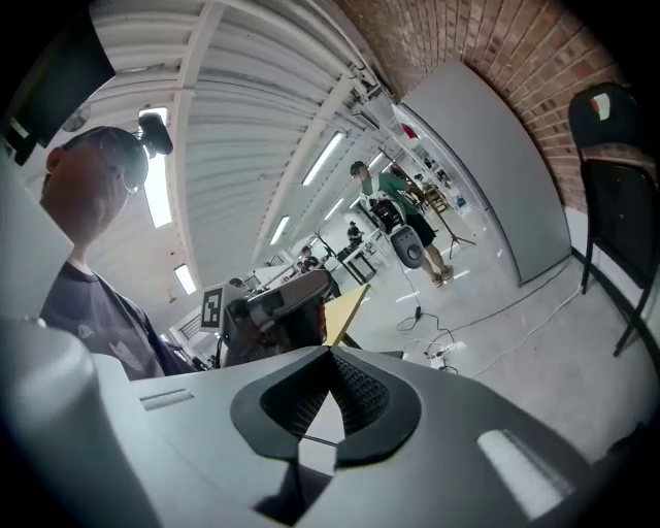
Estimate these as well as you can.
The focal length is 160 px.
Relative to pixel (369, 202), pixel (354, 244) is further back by 2.14 m.
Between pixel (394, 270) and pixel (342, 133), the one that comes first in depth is pixel (342, 133).
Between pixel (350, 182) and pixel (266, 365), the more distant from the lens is pixel (350, 182).
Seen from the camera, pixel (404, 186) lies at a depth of 1.39 m.
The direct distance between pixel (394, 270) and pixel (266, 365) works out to 3.32 m.
